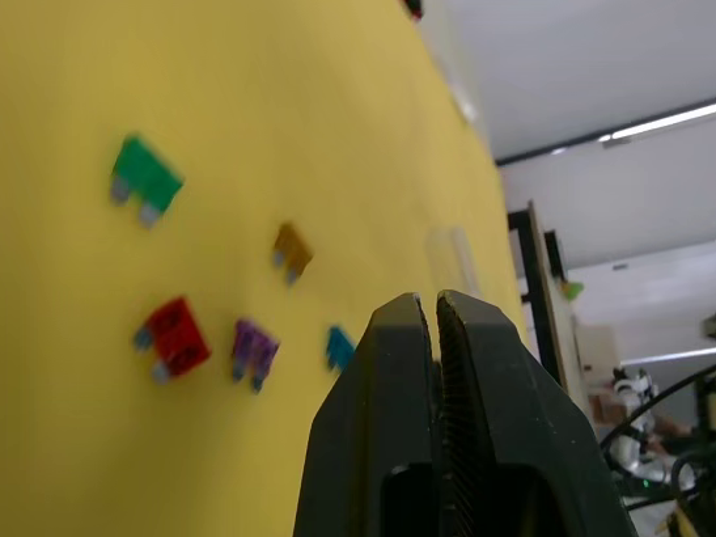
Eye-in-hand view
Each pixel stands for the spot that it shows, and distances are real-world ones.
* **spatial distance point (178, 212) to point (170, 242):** 0.5in.
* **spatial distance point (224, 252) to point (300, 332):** 1.9in.
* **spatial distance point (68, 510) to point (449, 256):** 12.3in.
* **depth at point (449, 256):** 15.2in.
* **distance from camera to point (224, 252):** 7.0in.
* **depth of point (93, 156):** 5.5in.
